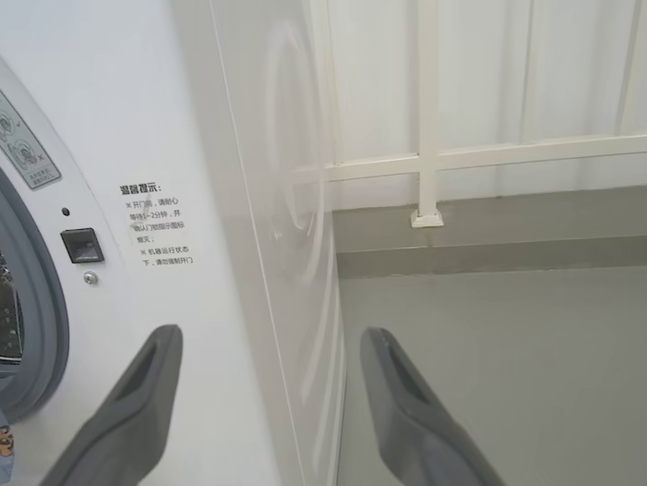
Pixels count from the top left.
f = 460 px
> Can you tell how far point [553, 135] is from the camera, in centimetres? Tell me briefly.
I'd say 113.7 cm.
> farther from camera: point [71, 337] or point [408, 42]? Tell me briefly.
I'd go with point [408, 42].
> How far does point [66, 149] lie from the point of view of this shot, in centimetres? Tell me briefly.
22.0 cm or so.
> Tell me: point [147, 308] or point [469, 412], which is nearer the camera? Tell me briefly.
That's point [147, 308].
